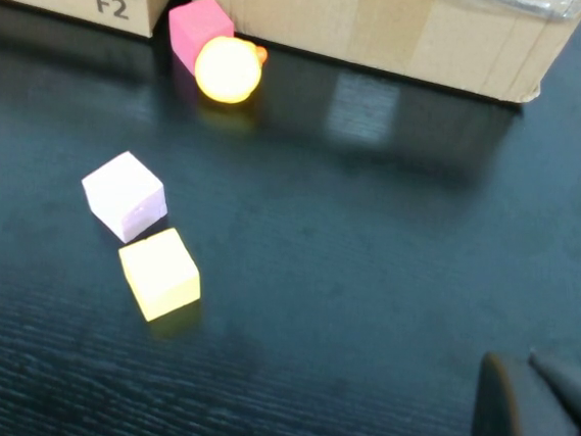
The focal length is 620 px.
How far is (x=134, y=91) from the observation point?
46.4 cm

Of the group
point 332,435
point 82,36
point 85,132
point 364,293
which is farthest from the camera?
point 82,36

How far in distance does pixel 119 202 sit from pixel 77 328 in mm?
78

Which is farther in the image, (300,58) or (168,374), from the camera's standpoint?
(300,58)

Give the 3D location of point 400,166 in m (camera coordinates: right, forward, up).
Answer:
(0.081, 0.457, 0.037)

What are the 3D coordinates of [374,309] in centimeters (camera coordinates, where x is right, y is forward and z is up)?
(5.3, 39.3, -5.8)

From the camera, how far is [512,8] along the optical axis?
1.394 ft

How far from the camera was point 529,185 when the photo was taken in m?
0.463

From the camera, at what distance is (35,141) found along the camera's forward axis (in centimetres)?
42.8

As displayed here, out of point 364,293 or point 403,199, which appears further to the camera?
point 403,199

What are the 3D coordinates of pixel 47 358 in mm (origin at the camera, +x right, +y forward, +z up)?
(-138, 351, -80)

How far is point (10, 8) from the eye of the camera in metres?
0.491

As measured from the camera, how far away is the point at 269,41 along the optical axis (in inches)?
20.02

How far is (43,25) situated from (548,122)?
0.403 m

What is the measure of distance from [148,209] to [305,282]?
110mm

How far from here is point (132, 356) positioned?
35.7 cm

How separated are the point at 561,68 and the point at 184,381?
0.404 m

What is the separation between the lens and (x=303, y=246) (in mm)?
411

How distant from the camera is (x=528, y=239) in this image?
437 millimetres

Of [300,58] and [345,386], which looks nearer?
[345,386]

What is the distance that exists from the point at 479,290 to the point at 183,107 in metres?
0.247

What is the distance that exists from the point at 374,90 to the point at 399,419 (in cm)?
25.6

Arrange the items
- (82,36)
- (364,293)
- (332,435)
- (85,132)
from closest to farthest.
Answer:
(332,435), (364,293), (85,132), (82,36)
